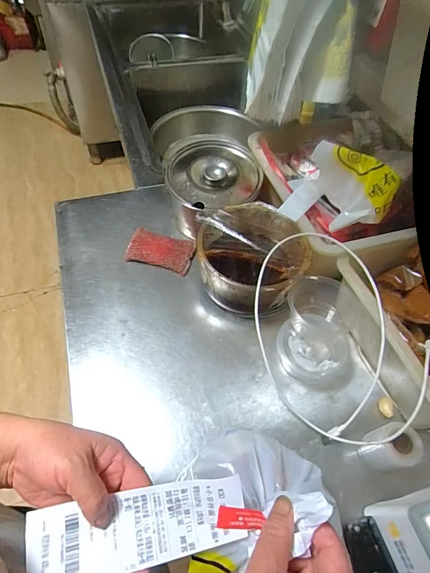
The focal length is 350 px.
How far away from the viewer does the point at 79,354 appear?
21.13 inches

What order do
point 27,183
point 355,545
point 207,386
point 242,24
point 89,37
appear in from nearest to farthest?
point 355,545 < point 207,386 < point 242,24 < point 89,37 < point 27,183

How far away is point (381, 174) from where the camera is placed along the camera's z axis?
500 mm

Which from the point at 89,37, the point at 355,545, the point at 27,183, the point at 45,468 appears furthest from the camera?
the point at 27,183

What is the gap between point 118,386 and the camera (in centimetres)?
51.1

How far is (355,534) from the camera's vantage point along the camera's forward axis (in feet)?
1.332

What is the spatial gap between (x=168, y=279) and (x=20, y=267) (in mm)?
1237

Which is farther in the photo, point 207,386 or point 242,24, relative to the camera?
point 242,24

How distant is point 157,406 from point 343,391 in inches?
10.89

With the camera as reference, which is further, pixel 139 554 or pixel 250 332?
pixel 250 332

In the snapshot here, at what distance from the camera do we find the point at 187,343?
21.92 inches

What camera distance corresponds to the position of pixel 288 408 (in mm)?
508

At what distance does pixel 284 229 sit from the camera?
587mm

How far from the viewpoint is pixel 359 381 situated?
0.539 meters

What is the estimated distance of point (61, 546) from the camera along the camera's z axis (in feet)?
0.874

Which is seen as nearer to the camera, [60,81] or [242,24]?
[242,24]

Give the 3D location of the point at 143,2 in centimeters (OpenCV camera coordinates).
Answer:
(-29.7, -117.8, 146.5)

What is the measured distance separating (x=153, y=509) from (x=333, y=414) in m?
0.312

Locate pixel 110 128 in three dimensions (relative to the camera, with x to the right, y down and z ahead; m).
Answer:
(-0.554, -0.834, 1.872)

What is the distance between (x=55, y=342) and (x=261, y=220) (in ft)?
3.691

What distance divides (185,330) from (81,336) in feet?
0.531

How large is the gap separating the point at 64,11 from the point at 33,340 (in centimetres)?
132.3

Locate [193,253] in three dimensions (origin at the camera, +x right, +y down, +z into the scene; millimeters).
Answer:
(-40, -61, 653)
